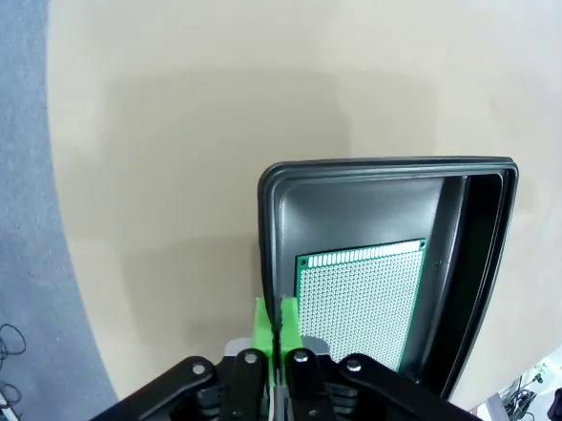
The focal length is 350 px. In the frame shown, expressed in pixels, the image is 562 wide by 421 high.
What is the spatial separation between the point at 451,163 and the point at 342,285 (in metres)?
0.078

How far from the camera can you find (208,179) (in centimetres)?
18.5

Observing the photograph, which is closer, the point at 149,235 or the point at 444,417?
the point at 444,417

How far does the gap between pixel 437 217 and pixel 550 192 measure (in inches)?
12.05

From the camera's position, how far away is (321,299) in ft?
0.543

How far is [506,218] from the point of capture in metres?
0.155

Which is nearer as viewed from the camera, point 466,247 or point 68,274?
point 466,247

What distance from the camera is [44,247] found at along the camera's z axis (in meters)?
0.989

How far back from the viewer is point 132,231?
17.6 centimetres

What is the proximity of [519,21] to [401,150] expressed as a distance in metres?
0.226

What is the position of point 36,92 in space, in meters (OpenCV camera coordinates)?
(-0.762, -0.375, 0.845)

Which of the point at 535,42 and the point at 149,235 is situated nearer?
the point at 149,235

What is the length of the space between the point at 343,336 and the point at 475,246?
89 millimetres

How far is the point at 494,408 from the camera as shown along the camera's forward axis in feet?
1.921

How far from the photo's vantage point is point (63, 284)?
1046 mm

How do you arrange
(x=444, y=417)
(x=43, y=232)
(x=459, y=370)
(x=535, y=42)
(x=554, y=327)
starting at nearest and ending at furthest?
(x=444, y=417) → (x=459, y=370) → (x=535, y=42) → (x=554, y=327) → (x=43, y=232)

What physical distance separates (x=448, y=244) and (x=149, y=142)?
0.173m

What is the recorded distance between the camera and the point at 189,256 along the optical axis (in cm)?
19.1

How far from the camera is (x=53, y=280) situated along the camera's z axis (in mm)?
1028

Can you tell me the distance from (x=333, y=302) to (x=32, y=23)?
1197mm

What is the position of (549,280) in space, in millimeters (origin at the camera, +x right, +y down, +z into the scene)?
(406, 103, 401)

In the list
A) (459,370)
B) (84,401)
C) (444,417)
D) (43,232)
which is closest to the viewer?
(444,417)

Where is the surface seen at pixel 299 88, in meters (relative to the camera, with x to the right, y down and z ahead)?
(0.011, -0.071, 0.192)
